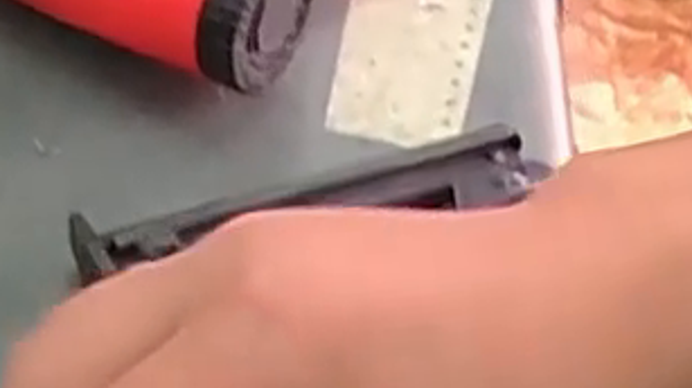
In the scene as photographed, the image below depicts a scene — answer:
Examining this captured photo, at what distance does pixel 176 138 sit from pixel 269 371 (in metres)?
0.306

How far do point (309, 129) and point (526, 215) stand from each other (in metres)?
0.281

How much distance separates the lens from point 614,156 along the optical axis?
1.081ft

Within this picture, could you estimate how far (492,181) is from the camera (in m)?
0.546

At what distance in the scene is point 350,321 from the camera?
0.893 feet

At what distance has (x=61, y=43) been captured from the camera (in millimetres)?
582

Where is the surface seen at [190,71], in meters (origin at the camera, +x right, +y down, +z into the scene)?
(-0.062, -0.049, 0.564)

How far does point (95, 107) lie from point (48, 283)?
0.087 meters

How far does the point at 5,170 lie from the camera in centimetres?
54.6

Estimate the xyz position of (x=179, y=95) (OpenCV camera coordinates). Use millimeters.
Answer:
(-68, -40, 572)

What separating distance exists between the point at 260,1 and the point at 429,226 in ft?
0.811

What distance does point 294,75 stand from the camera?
2.000 ft

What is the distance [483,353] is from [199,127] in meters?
0.304

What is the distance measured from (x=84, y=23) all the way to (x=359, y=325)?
1.119ft

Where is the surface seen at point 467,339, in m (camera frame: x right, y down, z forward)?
(0.023, 0.028, 0.279)

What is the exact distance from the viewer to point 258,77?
22.29 inches

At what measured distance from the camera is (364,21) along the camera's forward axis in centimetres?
62.7

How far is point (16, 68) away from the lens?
0.574 m
